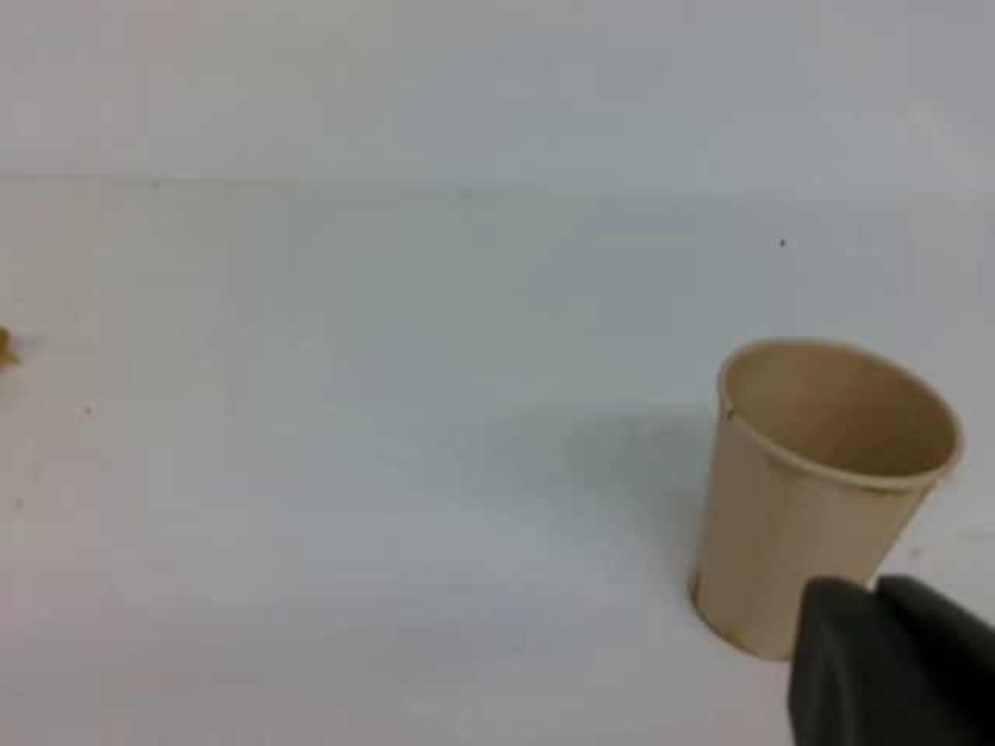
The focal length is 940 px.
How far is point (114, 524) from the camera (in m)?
0.349
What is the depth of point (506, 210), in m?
0.569
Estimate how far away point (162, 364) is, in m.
0.427
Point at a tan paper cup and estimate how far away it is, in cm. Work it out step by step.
Location: (834, 442)
Edges: (695, 603), (882, 358)
Span in pixels = √((882 - 695)² + (603 - 358)²) = 308 px
Actual span ≈ 10.3 cm
Depth = focal length · actual span / span in pixels = 940 · 10.3 / 308 = 31.4 cm
